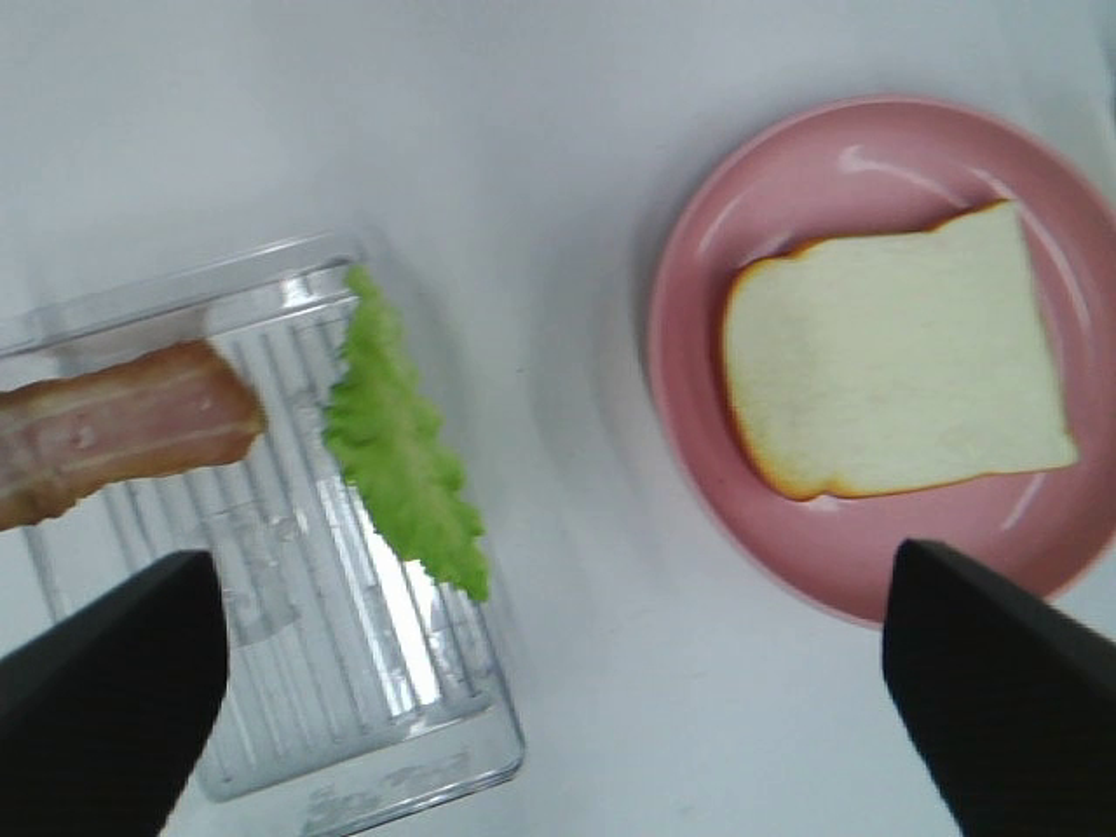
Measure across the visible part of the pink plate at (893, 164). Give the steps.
Actual size ≈ 20.1 cm
Endpoints: (882, 98), (882, 614)
Size in pixels = 614 − 98 = 516 px
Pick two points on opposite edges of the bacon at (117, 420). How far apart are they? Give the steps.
Actual size ≈ 4.2 cm
Endpoints: (102, 370), (134, 476)
Size in pixels = √((134 − 102)² + (476 − 370)²) = 111 px
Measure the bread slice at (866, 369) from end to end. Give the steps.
Actual size ≈ 12.7 cm
Endpoints: (730, 400), (1043, 331)
Size in pixels = √((1043 − 730)² + (400 − 331)²) = 321 px
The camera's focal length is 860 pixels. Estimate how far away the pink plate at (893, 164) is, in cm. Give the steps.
Distance = focal length × actual size ÷ size in pixels = 860 × 20.1 ÷ 516 = 33.5 cm
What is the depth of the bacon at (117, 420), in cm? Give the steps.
Distance = focal length × actual size ÷ size in pixels = 860 × 4.2 ÷ 111 = 32.5 cm
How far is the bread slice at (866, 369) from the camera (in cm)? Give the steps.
Distance = focal length × actual size ÷ size in pixels = 860 × 12.7 ÷ 321 = 34.0 cm
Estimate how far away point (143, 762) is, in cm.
9.8
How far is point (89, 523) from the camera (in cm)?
33.4
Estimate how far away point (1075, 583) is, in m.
0.33
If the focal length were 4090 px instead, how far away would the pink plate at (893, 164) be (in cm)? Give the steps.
Distance = focal length × actual size ÷ size in pixels = 4090 × 20.1 ÷ 516 = 159.3 cm
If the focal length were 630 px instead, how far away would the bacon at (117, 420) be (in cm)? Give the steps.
Distance = focal length × actual size ÷ size in pixels = 630 × 4.2 ÷ 111 = 23.8 cm
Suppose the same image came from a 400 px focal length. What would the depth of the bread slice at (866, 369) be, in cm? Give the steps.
Distance = focal length × actual size ÷ size in pixels = 400 × 12.7 ÷ 321 = 15.8 cm
